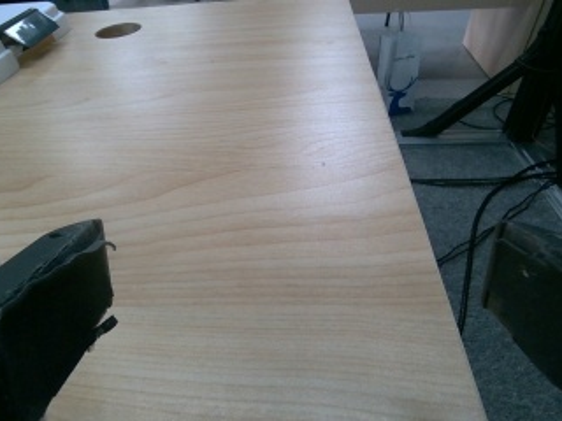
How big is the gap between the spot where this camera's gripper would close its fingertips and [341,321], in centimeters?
4.3

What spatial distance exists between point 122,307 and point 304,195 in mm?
95

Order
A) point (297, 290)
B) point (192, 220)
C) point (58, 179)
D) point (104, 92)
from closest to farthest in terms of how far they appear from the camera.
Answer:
point (297, 290), point (192, 220), point (58, 179), point (104, 92)

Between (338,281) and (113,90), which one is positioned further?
(113,90)

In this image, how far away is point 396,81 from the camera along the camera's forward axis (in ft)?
4.358

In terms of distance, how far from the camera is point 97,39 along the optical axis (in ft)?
1.260

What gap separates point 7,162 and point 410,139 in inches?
48.89

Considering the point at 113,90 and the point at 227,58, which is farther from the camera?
the point at 227,58

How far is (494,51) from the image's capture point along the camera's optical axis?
4.614ft

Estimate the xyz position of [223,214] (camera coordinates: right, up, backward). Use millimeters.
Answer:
(-27, -2, -179)

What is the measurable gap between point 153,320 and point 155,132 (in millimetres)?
138

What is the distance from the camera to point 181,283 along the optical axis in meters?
0.151

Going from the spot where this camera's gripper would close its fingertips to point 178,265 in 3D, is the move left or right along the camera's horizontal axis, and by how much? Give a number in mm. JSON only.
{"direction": "left", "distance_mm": 47}

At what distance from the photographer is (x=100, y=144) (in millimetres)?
232

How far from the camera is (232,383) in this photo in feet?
0.396

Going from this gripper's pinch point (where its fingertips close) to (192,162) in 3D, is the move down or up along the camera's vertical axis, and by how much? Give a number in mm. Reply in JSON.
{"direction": "up", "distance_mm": 33}

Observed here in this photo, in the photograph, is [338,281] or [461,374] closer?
[461,374]

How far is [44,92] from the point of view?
296mm

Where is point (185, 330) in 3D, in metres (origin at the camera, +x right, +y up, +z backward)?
(-0.034, -0.043, -0.135)

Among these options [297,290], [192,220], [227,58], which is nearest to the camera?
[297,290]

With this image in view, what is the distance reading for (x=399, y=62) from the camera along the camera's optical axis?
1.287 metres

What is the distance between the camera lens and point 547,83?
3.528 feet

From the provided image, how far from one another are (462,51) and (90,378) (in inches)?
75.17

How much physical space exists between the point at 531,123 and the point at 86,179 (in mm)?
1307

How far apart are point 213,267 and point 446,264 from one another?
879 millimetres

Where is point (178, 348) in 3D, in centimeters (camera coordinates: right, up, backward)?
(-3.6, -4.8, -13.0)

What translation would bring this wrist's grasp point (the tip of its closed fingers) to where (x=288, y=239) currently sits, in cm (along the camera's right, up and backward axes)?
(-0.1, -0.6, -5.3)
